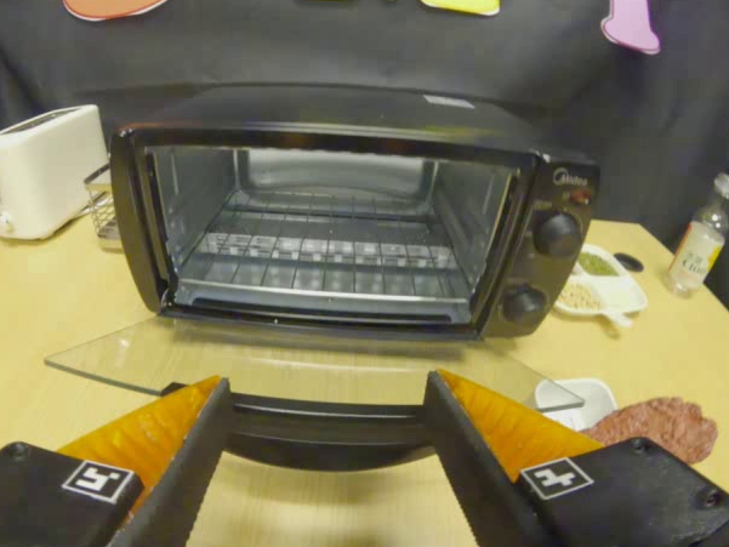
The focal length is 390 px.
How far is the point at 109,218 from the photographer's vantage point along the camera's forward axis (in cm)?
42.7

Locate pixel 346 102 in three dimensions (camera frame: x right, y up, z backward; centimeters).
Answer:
(-1.3, 16.4, -30.0)

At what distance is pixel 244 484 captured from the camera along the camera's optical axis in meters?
0.210

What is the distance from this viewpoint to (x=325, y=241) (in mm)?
391

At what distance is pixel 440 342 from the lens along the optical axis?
1.121ft

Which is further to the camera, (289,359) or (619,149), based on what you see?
(619,149)

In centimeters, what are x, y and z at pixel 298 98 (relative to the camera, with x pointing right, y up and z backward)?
(-5.5, 17.4, -30.5)

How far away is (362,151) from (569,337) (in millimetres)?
294

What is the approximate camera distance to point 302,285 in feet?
1.079

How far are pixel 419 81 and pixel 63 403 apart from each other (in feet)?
2.172

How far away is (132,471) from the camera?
76 millimetres

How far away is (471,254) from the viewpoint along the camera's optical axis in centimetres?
31.6

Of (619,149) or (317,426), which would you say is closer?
(317,426)

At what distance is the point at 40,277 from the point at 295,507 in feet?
1.286

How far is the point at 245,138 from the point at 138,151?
74 millimetres

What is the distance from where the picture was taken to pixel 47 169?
0.362m

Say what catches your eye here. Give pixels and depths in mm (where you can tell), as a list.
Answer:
- toaster oven (349, 214): 443 mm
- lowered glass door (271, 366)
- reddish food (664, 425)

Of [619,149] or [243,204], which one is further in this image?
[619,149]
